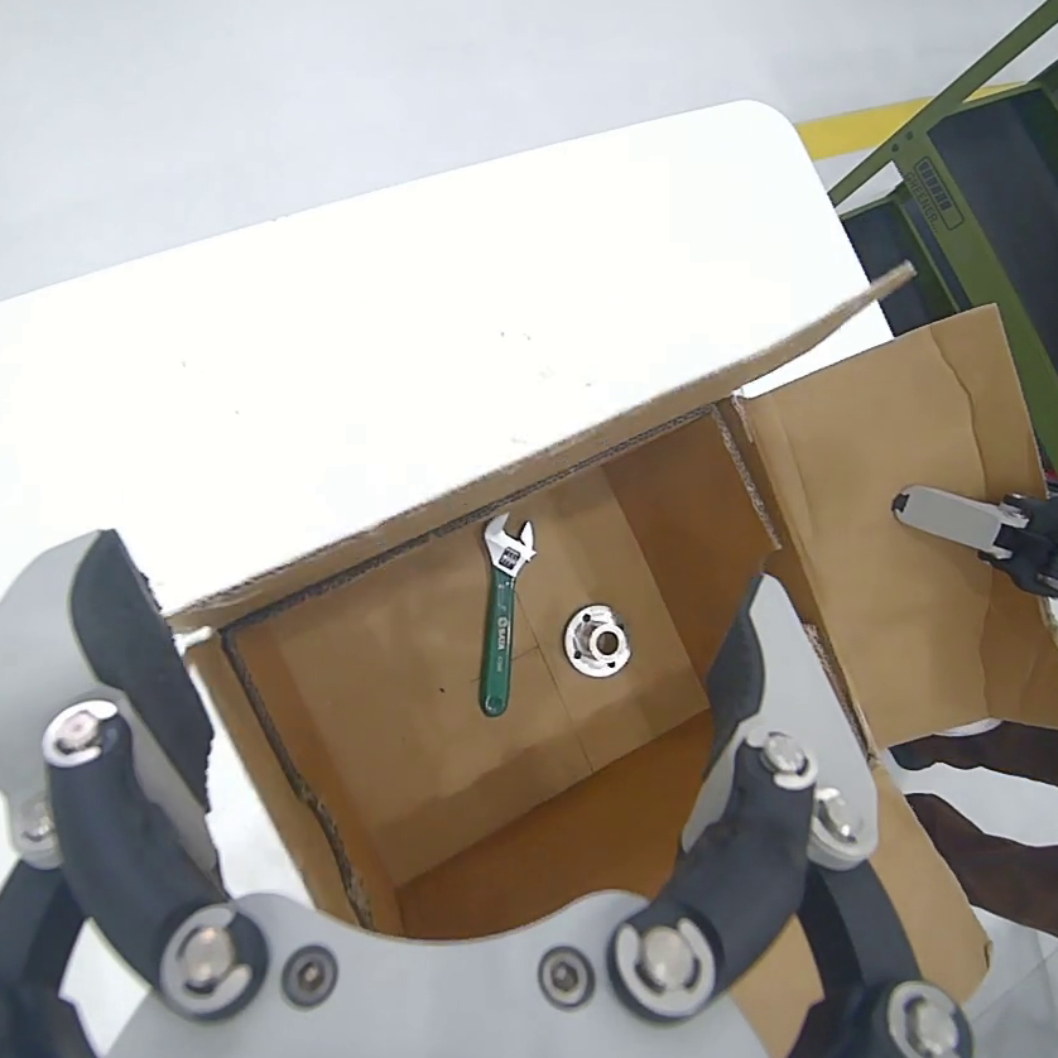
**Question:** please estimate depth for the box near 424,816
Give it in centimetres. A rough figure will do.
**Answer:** 44 centimetres

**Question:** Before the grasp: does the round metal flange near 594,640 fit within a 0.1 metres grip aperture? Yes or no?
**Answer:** yes

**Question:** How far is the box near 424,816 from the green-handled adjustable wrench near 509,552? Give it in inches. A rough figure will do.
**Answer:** 8 inches

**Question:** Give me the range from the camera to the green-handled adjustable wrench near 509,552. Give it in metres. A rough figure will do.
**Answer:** 0.47 metres

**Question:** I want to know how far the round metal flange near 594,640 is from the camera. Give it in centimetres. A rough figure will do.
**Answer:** 47 centimetres

